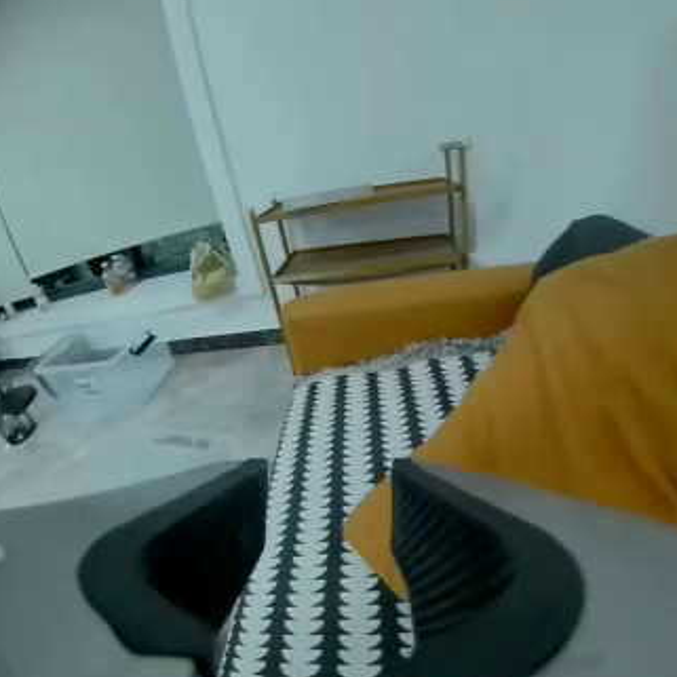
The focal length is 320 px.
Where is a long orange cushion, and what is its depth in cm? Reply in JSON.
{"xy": [353, 323], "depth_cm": 66.1}
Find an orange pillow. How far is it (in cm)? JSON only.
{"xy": [610, 351], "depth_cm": 25.3}
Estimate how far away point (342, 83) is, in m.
0.997
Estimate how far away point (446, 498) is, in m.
0.076
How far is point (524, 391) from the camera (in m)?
0.316
